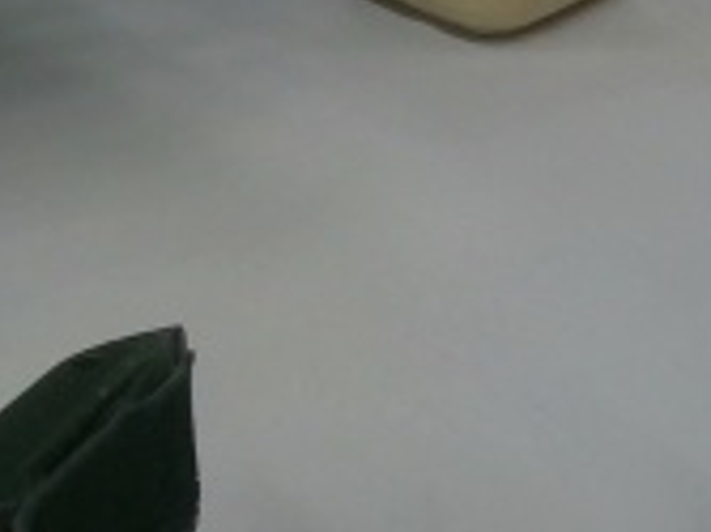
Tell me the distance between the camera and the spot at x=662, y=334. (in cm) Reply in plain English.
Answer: 19.7 cm from the camera.
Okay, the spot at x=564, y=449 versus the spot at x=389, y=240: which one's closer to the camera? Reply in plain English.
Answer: Looks like the spot at x=564, y=449.
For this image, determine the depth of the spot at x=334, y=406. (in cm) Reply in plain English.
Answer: It's roughly 19.0 cm from the lens.
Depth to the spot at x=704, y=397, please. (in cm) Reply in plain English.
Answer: Roughly 18.2 cm from the viewpoint.
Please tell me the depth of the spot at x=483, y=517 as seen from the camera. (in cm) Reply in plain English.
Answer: Somewhere near 16.5 cm.
